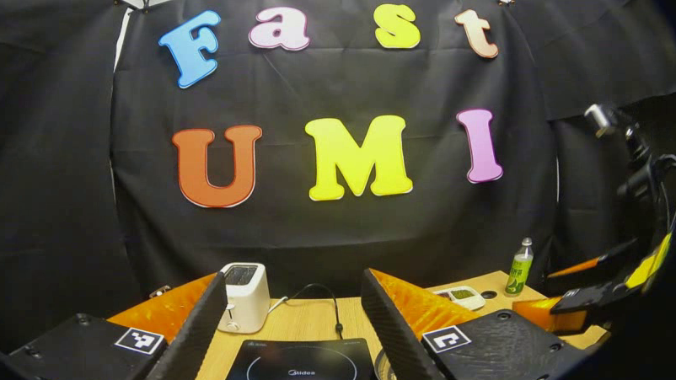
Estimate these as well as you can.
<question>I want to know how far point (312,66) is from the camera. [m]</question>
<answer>0.799 m.</answer>
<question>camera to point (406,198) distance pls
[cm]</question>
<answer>87.3 cm.</answer>
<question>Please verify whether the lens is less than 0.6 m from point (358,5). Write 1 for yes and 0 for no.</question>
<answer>0</answer>
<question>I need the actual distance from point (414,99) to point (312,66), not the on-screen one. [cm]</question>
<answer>36.9 cm.</answer>
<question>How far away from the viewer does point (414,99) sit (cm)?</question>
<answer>85.6 cm.</answer>
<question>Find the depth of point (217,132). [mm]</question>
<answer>787 mm.</answer>
